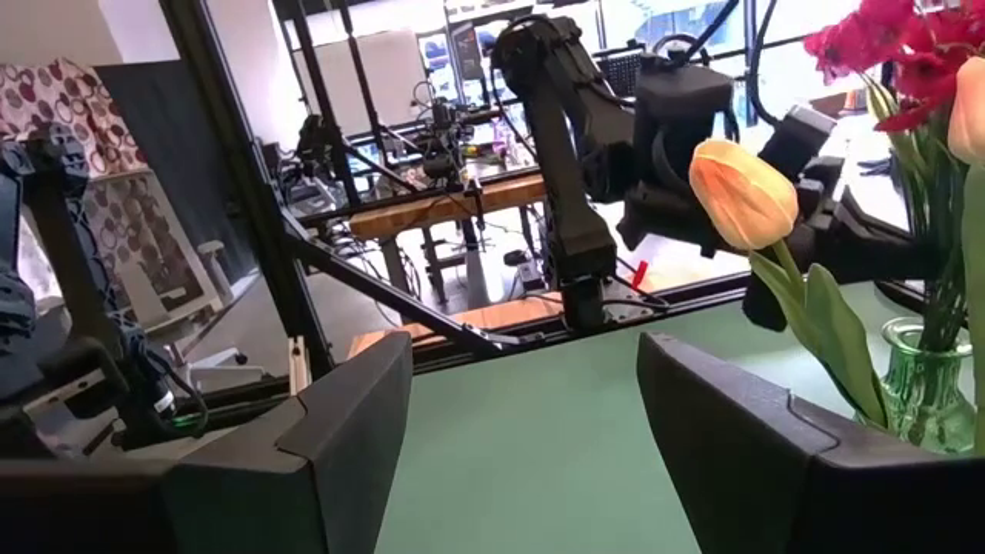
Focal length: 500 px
Q1. Where do I need to move, side to side and up and down, to be pointing at the leaf at (847, 359) in cm?
A1. 13.1 cm right / 4.6 cm down

Q2. need to line up on the rosebud at (744, 191), how much each way
Give it in cm.
A2. 8.4 cm right / 1.9 cm up

